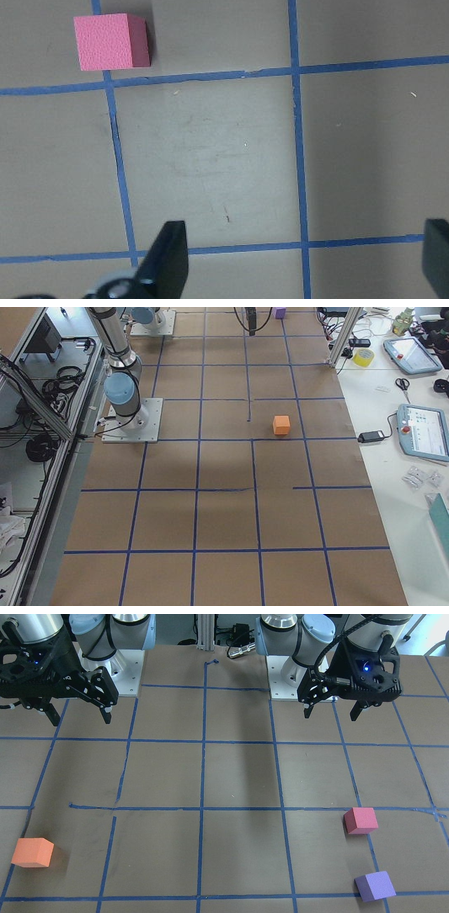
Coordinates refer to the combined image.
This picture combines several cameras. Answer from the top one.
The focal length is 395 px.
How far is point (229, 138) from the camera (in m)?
0.516
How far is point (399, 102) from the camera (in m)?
0.502
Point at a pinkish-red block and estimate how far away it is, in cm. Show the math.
Pixel: (110, 41)
Endpoints: (77, 44), (148, 39)
Apparent size = √((148 - 77)² + (44 - 39)²) = 71 px
True size ≈ 8.1 cm
Distance = focal length × true size / apparent size = 395 × 8.1 / 71 = 45.1 cm
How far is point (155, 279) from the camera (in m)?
0.110
